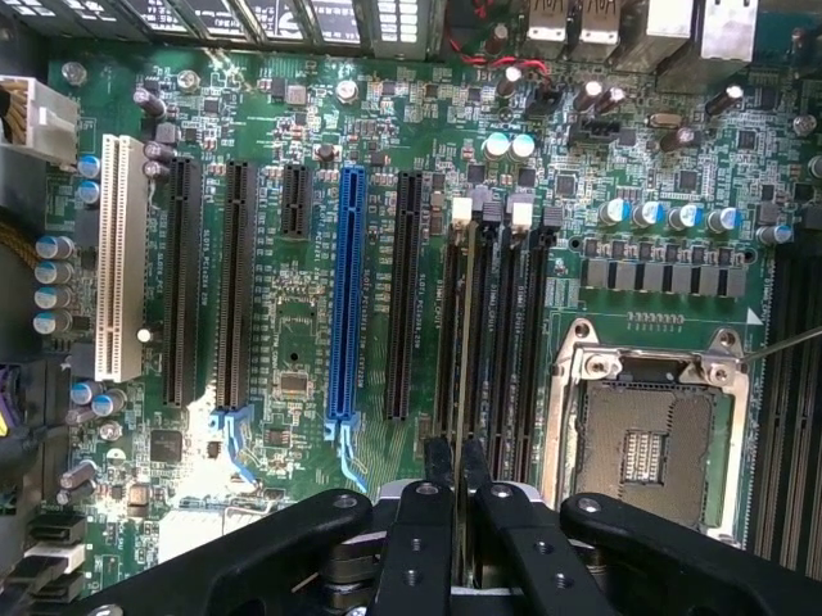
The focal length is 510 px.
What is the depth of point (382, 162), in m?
0.18
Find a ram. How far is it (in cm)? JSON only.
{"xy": [463, 336], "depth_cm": 18.6}
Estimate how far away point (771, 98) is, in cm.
18.5
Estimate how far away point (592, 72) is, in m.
0.18
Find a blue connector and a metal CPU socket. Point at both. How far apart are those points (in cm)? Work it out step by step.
Blue connector: pixel (344, 295), depth ≈ 18.2 cm
Metal CPU socket: pixel (642, 438), depth ≈ 19.1 cm
Gap across the image ≈ 12.4 cm
Depth gap = 19.1 - 18.2 = 0.9 cm
Total distance = sqrt(gap across the image^2 + depth gap^2) = sqrt(12.4^2 + 0.9^2) = 12.4 cm
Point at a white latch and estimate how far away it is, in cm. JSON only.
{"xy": [463, 212], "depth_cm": 16.8}
